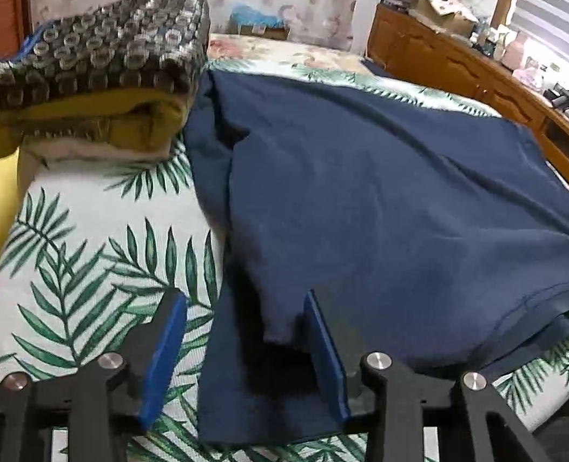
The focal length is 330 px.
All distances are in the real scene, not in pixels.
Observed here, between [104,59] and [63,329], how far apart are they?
0.16 m

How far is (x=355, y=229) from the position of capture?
0.19 meters

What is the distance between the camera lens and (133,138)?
199 millimetres

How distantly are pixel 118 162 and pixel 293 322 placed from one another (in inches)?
6.35

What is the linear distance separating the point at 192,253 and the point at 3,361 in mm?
114

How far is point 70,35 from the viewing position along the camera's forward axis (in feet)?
0.66

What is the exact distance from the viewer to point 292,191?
0.20 m

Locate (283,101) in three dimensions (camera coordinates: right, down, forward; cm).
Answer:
(0.1, -11.1, 27.2)

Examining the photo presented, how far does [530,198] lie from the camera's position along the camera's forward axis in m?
0.28

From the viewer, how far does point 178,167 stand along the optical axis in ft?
0.71

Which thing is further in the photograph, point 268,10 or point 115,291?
point 268,10

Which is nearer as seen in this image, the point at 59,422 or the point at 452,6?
the point at 59,422

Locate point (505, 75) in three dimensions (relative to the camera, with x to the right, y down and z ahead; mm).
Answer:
(1029, -670, 1140)

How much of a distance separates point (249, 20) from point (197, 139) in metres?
1.83

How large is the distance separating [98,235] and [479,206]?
0.28m

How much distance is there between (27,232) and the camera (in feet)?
0.49

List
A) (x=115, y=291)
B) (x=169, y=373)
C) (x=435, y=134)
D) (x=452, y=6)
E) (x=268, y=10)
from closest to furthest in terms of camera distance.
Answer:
(x=169, y=373), (x=115, y=291), (x=435, y=134), (x=452, y=6), (x=268, y=10)

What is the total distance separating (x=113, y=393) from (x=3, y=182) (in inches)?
16.28

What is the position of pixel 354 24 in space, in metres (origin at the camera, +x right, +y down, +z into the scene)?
(0.521, -1.400, 1.932)

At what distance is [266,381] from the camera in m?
0.13

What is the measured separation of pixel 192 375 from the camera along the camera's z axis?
128mm

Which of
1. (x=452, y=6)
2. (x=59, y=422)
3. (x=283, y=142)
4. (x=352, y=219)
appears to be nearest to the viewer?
(x=59, y=422)
